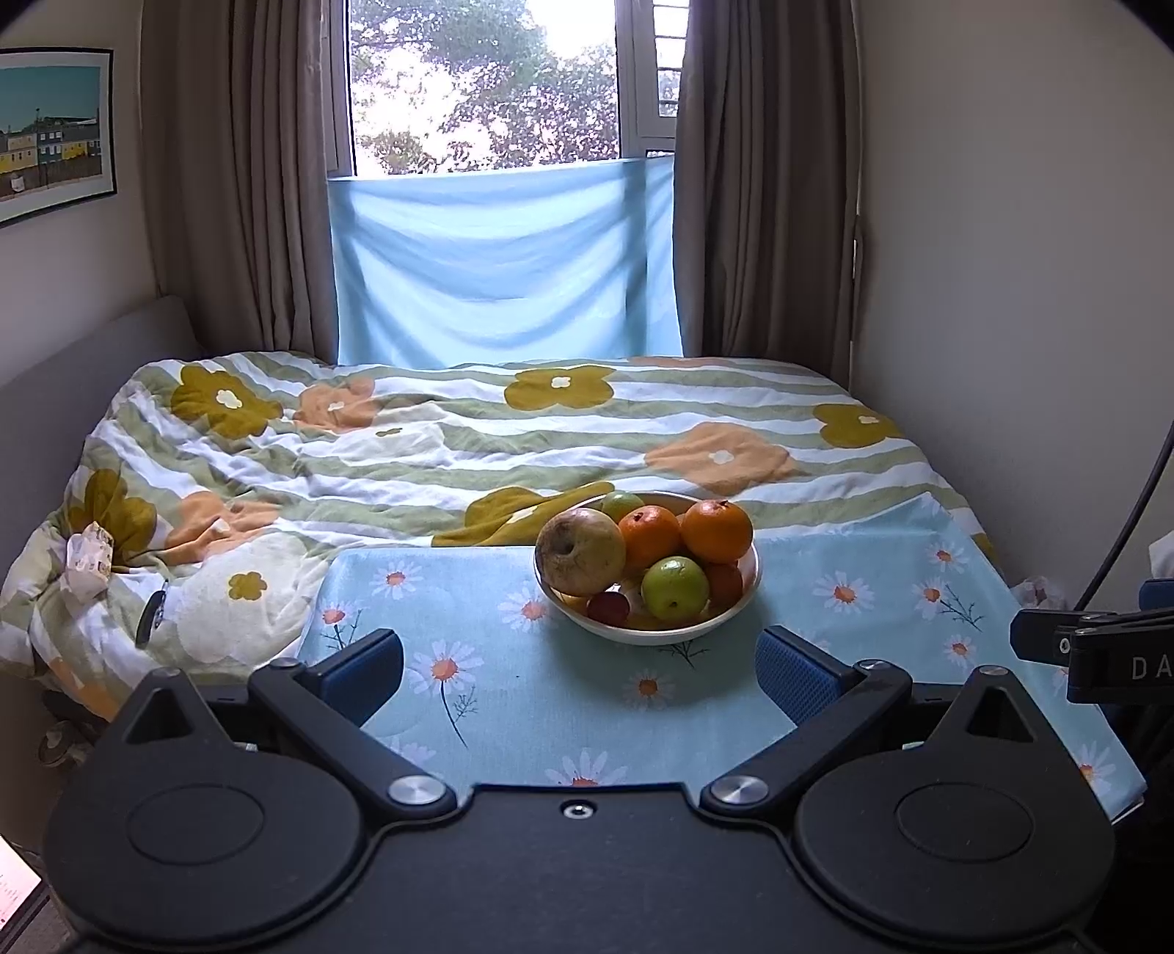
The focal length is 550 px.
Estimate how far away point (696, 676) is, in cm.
40.1
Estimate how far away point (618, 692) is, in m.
0.394
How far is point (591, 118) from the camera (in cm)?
137.3
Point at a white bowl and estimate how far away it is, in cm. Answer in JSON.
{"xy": [752, 568], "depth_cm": 45.9}
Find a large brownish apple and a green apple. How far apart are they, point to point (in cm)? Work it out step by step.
Large brownish apple: pixel (580, 551), depth ≈ 41.5 cm
Green apple: pixel (674, 591), depth ≈ 41.7 cm
Gap across the image ≈ 7.9 cm
Depth gap = 41.7 − 41.5 = 0.2 cm
Straight-line distance = √(gap across the image² + depth gap²) = √(7.9² + 0.2²) = 7.9 cm
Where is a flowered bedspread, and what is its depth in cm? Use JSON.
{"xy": [230, 475], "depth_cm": 101.2}
